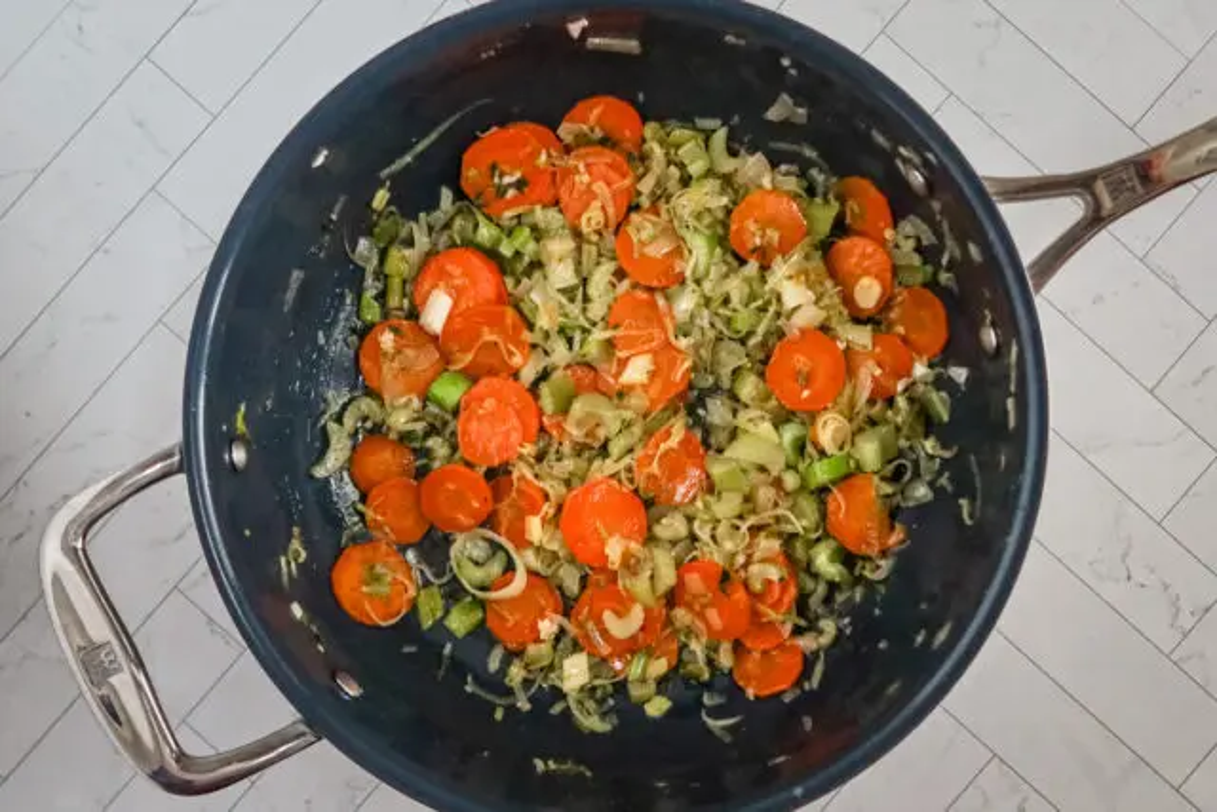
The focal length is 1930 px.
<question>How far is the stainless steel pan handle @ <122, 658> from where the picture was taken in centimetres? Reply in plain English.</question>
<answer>Roughly 66.5cm from the viewpoint.</answer>
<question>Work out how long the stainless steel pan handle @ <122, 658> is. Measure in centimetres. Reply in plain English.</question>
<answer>I'd guess 11.0cm.</answer>
